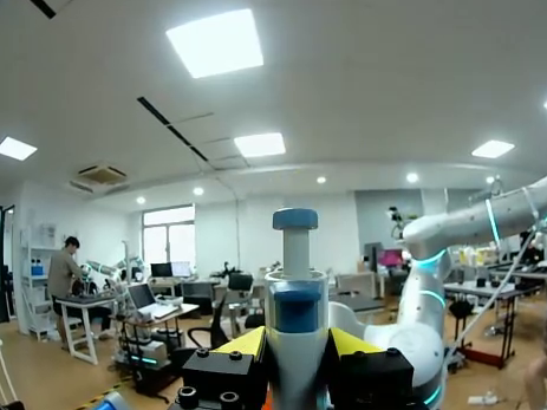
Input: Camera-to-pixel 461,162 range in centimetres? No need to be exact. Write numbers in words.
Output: three hundred sixty-six centimetres
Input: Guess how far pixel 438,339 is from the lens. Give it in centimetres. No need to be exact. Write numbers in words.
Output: twenty-three centimetres
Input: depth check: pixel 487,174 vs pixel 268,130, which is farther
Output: pixel 487,174
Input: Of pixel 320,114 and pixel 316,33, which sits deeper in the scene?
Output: pixel 320,114
